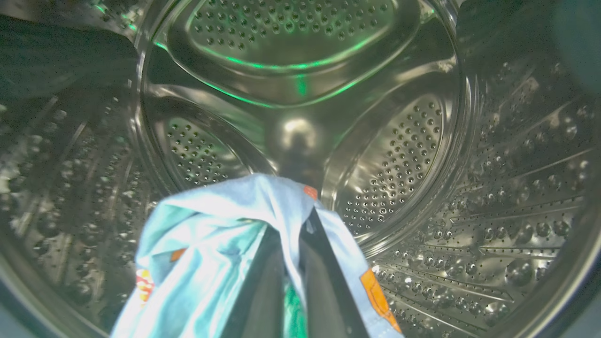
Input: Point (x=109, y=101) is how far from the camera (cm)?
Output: Estimated at 24.2 centimetres.
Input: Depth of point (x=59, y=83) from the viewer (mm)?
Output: Close to 196 millimetres.
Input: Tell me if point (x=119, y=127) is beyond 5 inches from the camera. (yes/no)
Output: yes
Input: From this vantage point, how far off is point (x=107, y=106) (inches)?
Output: The depth is 9.6 inches.
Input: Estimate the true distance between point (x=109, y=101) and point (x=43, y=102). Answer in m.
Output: I'd say 0.057 metres.
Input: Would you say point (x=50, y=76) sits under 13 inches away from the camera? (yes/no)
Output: yes
